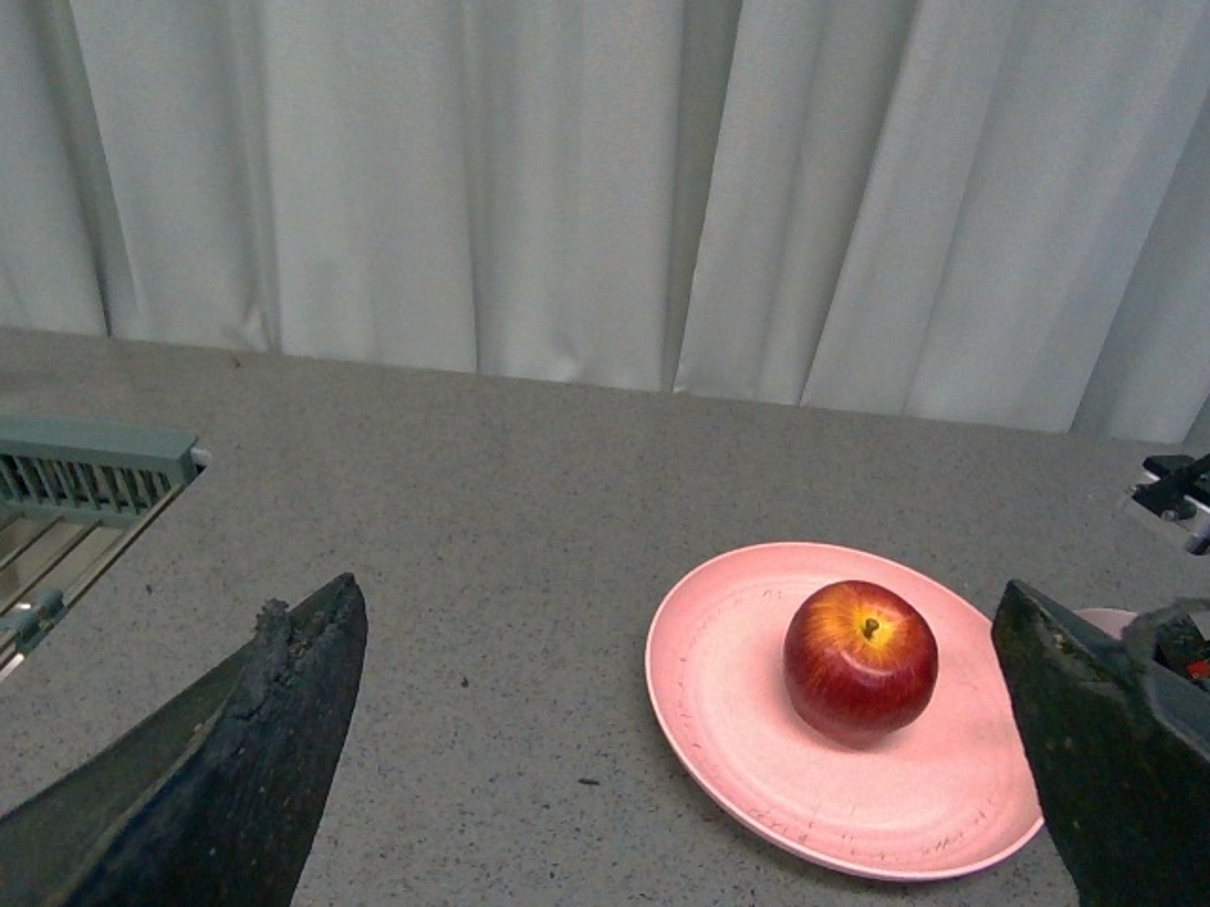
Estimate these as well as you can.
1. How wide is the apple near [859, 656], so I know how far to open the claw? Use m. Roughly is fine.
0.08m
